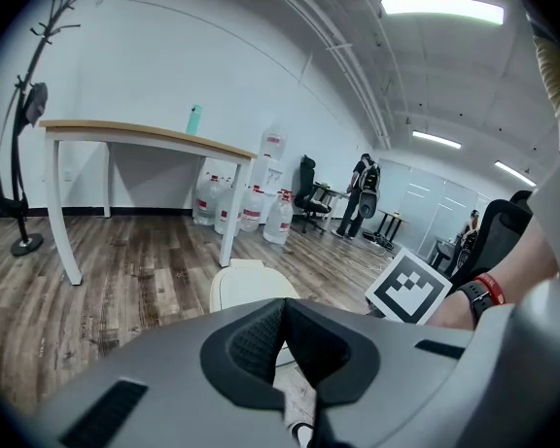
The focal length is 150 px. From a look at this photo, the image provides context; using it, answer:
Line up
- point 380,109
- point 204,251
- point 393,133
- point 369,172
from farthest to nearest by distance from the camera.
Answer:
point 393,133
point 380,109
point 369,172
point 204,251

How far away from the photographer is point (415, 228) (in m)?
4.283

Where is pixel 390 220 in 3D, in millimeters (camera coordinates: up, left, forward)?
(150, -3987, 4595)

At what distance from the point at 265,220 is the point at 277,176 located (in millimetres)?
682

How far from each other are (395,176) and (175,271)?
6.936 m

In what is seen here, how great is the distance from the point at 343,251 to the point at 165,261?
2292 mm

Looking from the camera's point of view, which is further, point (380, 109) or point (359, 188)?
point (380, 109)

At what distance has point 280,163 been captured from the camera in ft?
6.673

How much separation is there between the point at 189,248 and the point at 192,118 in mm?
981

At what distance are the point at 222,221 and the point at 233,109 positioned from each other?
141.9cm

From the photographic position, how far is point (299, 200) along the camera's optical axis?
9.284 ft

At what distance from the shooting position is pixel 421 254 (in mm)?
4091

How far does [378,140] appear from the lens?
5.126 meters

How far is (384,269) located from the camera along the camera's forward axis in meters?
1.988

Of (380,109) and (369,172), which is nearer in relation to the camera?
(369,172)

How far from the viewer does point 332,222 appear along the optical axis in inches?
174.65

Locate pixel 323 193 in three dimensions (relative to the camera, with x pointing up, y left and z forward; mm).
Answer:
(645, -915, 3037)

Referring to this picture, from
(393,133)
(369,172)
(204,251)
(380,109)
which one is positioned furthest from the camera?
(393,133)

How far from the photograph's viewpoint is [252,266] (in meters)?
0.467

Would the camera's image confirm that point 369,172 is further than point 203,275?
Yes

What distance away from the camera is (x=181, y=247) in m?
1.124

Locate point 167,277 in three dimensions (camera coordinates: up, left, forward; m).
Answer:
(-0.333, 0.709, 0.787)

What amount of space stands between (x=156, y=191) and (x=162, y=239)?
2.173 ft
